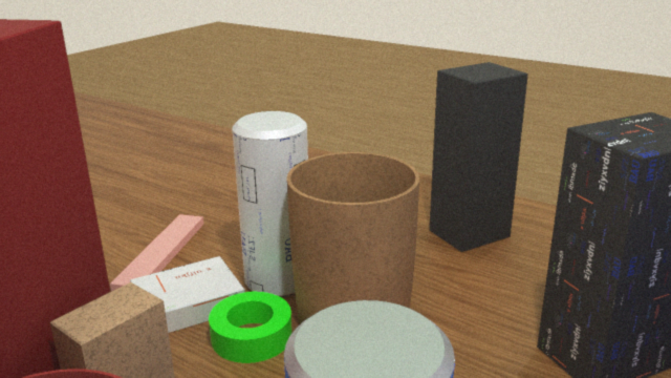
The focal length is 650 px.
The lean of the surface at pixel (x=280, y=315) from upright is 90°.
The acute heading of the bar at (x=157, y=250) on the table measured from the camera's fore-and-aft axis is 14°.
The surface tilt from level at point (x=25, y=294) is 90°.
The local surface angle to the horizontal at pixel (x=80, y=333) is 1°.
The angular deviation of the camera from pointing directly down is 66°.
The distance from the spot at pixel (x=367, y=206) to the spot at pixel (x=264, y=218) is 10 cm.
